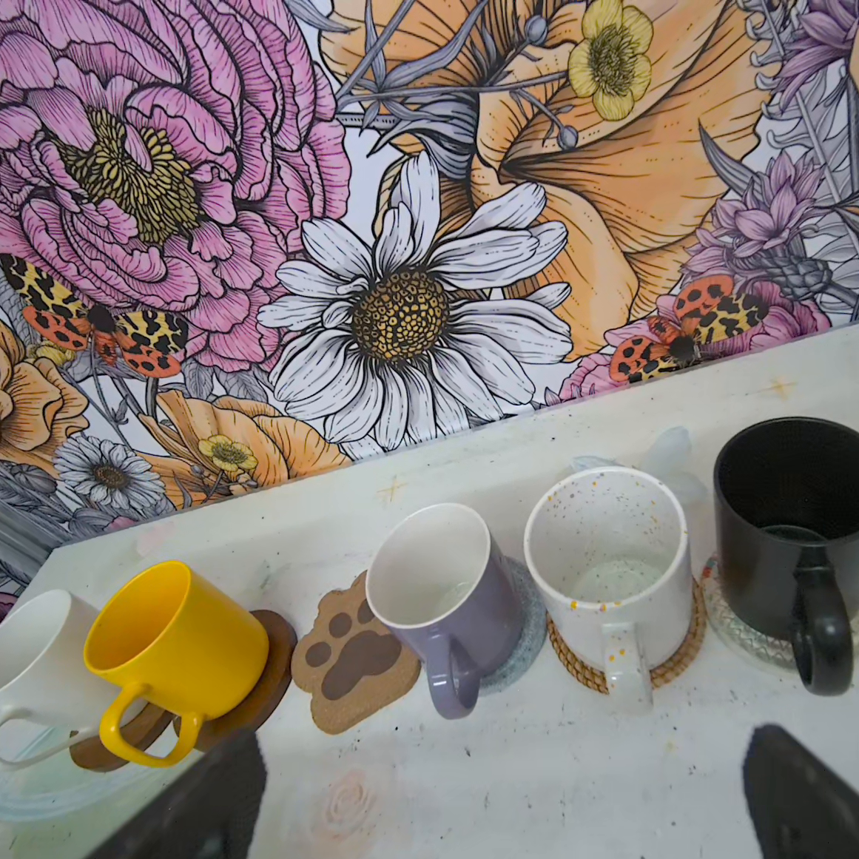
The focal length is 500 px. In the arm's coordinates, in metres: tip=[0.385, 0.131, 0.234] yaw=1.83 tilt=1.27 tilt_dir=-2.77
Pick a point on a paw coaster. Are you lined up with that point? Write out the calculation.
Paw coaster: pixel (358, 662)
Spot straight below the gripper: below the image
Gap right in the image ~ -0.196 m
Gap up in the image ~ 0.146 m
Image right, in the arm's axes = (cos(yaw), sin(yaw)) = (cos(1.83), sin(1.83)) = (-0.256, 0.967)
Image up, in the arm's axes = (-sin(yaw), cos(yaw)) = (-0.967, -0.256)
Move = gap right * image right + gap up * image up = -0.196 * (-0.256, 0.967) + 0.146 * (-0.967, -0.256) = (-0.091, -0.227) m
Target = tip + move = (0.385, 0.131) + (-0.091, -0.227) = (0.294, -0.096) m
Distance to move = sqrt((-0.091)**2 + (-0.227)**2) = 0.245 m
Lined up (within 0.02 m)? 0.245 >= 0.02, so no
